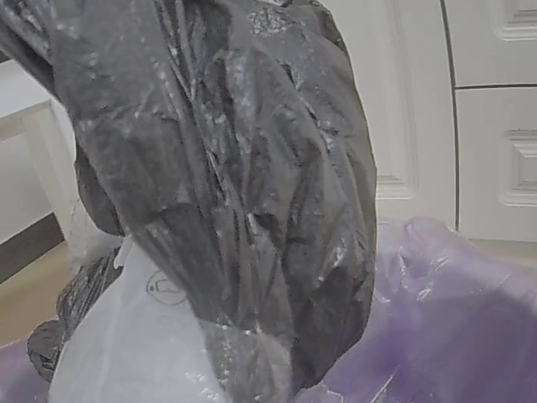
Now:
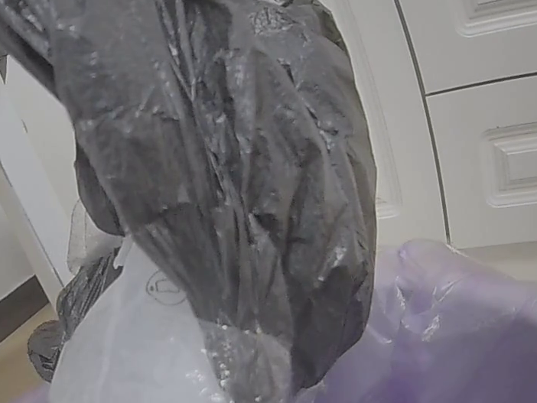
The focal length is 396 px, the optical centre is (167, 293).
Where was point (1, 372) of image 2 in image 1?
[11, 305]
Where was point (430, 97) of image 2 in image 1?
[459, 90]
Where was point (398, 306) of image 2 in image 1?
[399, 271]
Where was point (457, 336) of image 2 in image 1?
[446, 301]
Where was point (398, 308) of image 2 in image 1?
[399, 273]
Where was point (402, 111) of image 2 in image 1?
[431, 99]
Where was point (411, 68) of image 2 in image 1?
[445, 60]
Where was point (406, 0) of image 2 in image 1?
out of view
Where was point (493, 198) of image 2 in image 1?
[506, 195]
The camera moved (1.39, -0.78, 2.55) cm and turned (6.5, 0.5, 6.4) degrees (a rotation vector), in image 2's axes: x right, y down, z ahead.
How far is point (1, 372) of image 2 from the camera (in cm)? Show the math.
Match in image 1: (11, 305)
Lens distortion: too large to triangulate
Depth ≈ 83.1 cm
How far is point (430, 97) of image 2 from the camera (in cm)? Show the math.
Match in image 1: (459, 90)
Lens distortion: too large to triangulate
Depth ≈ 34.1 cm
